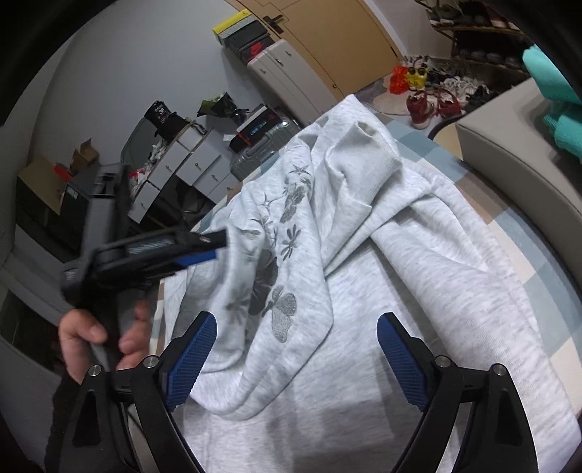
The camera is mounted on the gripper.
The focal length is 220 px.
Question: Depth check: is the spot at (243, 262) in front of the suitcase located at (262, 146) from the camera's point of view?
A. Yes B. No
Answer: A. Yes

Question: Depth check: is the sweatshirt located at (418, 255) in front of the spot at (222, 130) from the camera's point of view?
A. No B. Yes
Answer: B. Yes

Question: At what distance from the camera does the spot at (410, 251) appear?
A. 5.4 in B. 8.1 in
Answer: A. 5.4 in

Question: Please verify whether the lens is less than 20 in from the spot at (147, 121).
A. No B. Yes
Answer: A. No

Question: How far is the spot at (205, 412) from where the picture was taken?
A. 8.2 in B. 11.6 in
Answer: A. 8.2 in

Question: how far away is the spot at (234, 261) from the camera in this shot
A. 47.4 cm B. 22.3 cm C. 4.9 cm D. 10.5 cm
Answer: B. 22.3 cm

